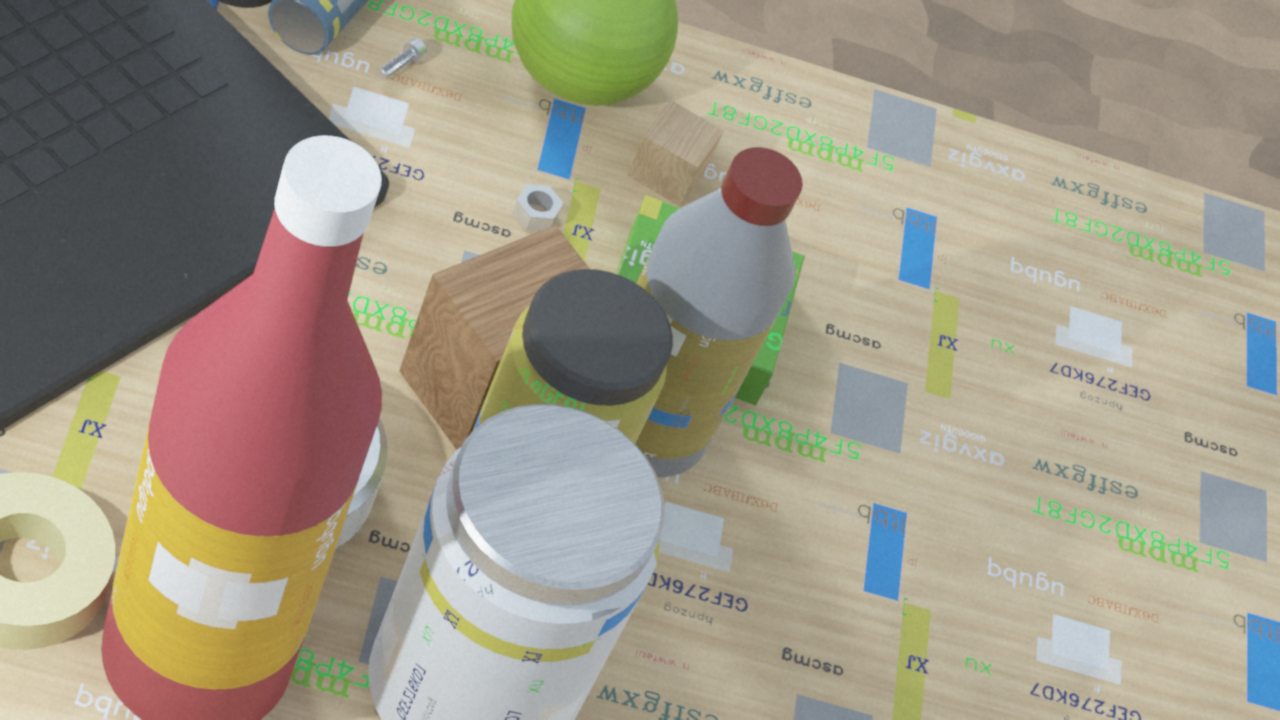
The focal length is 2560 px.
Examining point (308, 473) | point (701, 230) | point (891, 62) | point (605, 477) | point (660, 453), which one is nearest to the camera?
point (308, 473)

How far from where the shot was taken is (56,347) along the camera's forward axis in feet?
3.505

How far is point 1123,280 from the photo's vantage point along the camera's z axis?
50.41 inches

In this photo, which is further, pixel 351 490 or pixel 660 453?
pixel 660 453

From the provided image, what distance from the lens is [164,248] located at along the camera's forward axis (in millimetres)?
1114

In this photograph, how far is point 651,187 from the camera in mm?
1227

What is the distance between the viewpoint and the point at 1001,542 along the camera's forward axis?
45.72 inches

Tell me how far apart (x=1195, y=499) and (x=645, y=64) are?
1.088ft

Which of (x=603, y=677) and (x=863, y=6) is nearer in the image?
(x=603, y=677)

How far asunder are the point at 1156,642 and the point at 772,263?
27.3cm

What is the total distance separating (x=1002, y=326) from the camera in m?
1.239

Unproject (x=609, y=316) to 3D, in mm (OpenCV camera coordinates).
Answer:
(-12, -17, 1004)

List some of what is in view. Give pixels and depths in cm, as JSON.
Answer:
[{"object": "nut", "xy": [540, 199], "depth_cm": 120.0}, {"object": "bottle", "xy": [250, 462], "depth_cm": 84.7}]

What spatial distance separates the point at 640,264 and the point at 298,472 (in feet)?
1.118

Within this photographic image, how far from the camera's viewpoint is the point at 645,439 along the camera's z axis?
1107 millimetres

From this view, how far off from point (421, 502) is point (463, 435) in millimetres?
35

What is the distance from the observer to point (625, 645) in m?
1.074

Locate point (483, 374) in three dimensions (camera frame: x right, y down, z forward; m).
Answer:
(-0.065, 0.006, 1.066)
